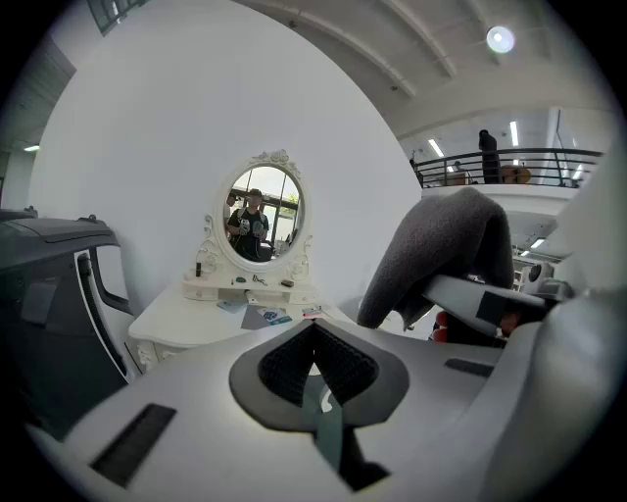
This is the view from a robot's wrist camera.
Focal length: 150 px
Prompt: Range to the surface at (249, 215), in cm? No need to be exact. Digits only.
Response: 76

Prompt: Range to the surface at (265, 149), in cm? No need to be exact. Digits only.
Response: 69

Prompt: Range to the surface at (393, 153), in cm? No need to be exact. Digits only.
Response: 120

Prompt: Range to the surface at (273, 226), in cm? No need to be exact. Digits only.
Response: 83

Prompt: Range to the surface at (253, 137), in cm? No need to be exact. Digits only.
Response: 65

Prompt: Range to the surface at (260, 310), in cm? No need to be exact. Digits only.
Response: 65

